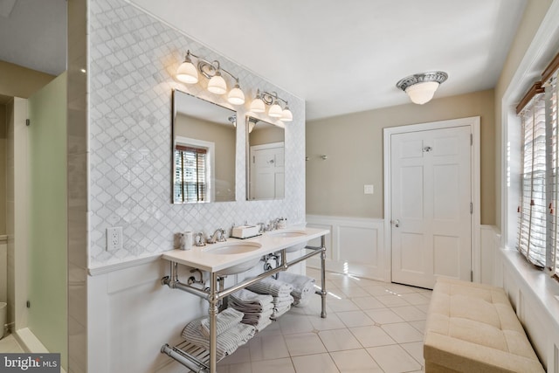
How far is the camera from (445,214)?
3189 millimetres

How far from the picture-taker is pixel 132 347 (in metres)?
1.55

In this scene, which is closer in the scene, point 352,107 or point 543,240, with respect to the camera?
point 543,240

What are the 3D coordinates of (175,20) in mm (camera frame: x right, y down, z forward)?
(-685, -1090, 1723)

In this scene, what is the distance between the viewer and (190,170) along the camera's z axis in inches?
75.9

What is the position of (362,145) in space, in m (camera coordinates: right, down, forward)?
(1.18, -0.59, 3.76)

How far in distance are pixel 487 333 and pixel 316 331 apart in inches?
51.4

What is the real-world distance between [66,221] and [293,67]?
2123 mm

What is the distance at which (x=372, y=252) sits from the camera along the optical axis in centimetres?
367

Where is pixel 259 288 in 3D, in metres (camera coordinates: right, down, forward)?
(-0.18, 0.92, 2.37)

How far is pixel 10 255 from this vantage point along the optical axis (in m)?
2.34

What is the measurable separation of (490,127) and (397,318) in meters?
2.33

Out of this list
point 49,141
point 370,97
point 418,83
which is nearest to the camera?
point 49,141

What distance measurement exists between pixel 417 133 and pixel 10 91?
4.22 meters

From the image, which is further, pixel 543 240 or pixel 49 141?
pixel 49 141

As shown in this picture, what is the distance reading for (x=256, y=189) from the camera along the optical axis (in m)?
2.55

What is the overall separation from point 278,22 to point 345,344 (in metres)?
2.50

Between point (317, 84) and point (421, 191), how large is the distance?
1885mm

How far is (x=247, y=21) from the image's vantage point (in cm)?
175

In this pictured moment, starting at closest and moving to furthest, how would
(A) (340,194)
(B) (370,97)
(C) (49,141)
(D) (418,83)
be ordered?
(C) (49,141) → (D) (418,83) → (B) (370,97) → (A) (340,194)

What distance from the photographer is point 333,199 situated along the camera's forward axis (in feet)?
13.2

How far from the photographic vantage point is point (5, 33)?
1902 mm

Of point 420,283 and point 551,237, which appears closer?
point 551,237
